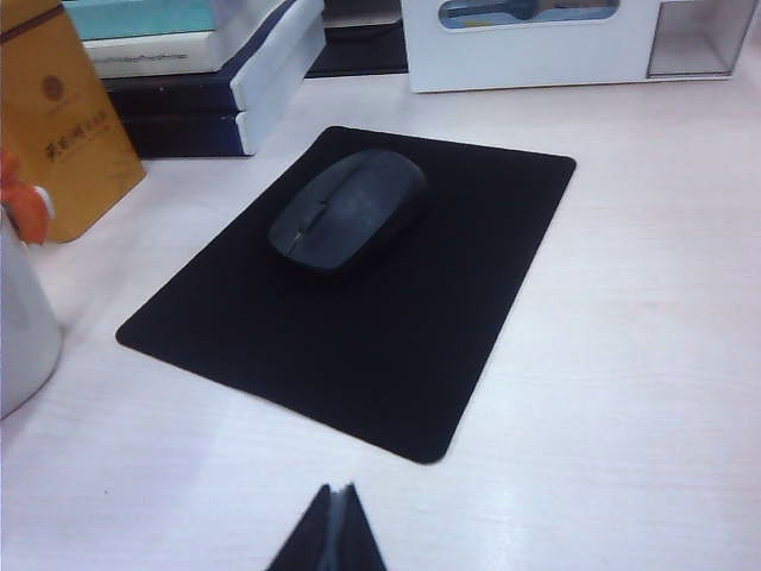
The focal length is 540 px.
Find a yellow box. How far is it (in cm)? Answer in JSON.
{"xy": [60, 118], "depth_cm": 32.0}
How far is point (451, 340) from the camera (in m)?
0.25
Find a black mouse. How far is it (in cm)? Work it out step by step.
Position in the image: (347, 208)
Opposite edges: (287, 257), (411, 161)
Apparent size = sqrt((411 - 287)^2 + (257 - 161)^2) = 157 px
True size ≈ 9.0 cm
Depth = focal length * true size / apparent size = 540 * 9.0 / 157 = 31.0 cm
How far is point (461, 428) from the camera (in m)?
0.22
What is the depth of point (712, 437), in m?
0.20
